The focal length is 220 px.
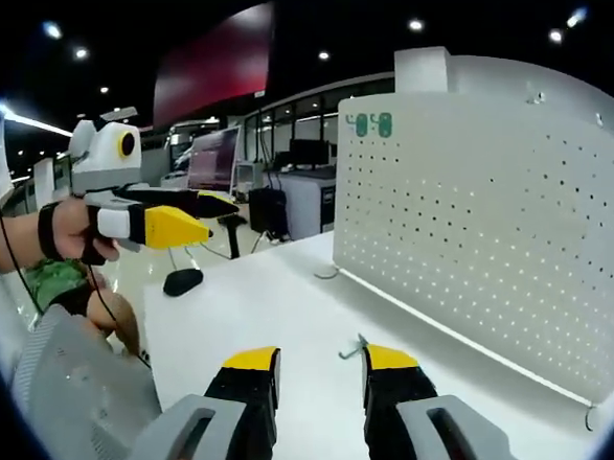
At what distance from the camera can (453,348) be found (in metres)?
0.254

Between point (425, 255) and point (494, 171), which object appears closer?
point (494, 171)

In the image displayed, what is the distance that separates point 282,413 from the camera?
0.615 ft

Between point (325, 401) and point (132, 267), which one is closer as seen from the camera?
point (325, 401)

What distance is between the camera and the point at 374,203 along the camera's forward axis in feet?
1.244

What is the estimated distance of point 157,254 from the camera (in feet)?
7.443

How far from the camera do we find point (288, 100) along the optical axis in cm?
471.0

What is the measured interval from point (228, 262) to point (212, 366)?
0.314m

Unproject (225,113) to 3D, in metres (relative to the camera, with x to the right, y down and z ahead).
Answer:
(-0.294, -0.418, 0.672)

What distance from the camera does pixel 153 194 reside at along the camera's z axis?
188 millimetres

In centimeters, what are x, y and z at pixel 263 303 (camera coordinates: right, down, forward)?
(-8.3, 13.5, 38.9)

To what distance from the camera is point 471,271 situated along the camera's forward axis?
0.250 meters

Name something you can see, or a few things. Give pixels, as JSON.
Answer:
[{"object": "hook", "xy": [360, 343]}]

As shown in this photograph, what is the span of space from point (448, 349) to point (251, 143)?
20.732 ft

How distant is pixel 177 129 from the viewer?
461.6cm

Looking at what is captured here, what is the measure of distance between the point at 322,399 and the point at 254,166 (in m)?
4.952

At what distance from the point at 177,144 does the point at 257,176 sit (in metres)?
2.452

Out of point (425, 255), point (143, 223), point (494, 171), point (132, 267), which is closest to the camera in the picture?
point (143, 223)
